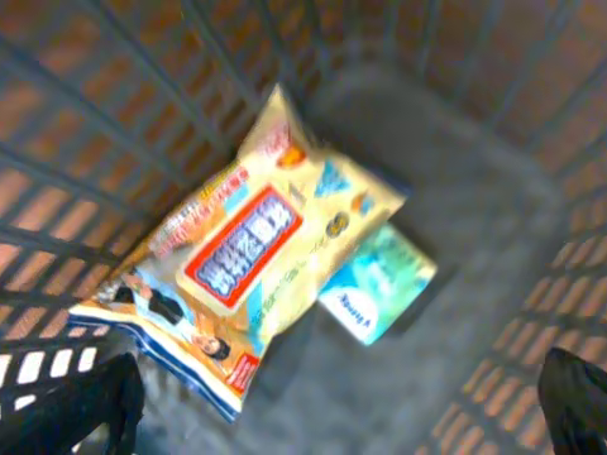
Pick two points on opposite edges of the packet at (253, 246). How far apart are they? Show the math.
True size ~ 20.1 cm
Edges: (155, 360), (336, 152)
Size in the image = sqrt((336 - 155)**2 + (360 - 152)**2) = 276 px
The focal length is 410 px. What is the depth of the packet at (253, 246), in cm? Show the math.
Distance from the camera = focal length * true size / size in the image = 410 * 20.1 / 276 = 29.9 cm
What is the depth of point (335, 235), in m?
0.31
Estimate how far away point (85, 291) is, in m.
0.27
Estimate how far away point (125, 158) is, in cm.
23.8
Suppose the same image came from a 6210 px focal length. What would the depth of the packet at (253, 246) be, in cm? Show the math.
Distance from the camera = focal length * true size / size in the image = 6210 * 20.1 / 276 = 452.3 cm
